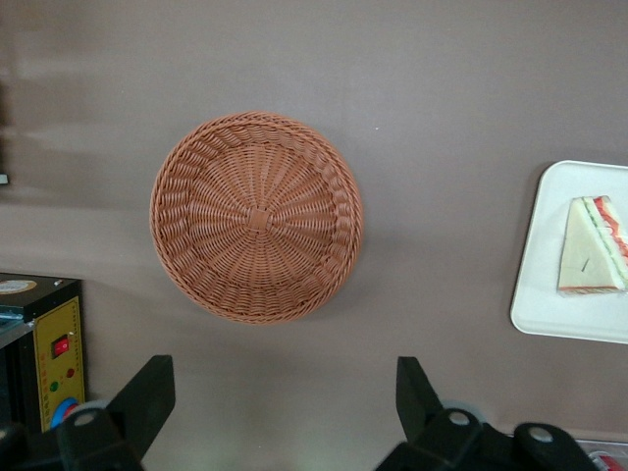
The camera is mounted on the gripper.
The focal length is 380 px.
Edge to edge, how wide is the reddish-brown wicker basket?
28.8 cm.

